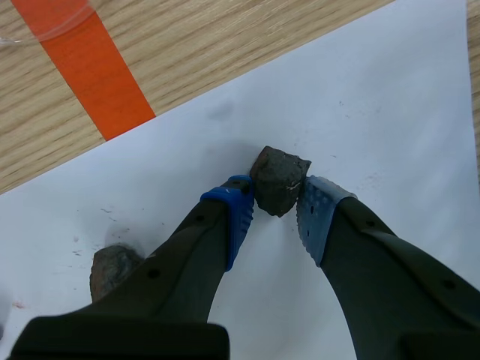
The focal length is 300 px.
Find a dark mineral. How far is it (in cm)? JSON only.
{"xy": [279, 179], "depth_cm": 11.8}
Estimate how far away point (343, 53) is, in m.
0.106
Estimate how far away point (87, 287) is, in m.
0.129
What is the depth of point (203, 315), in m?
0.098
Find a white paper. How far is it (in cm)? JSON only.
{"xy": [390, 112], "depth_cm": 11.7}
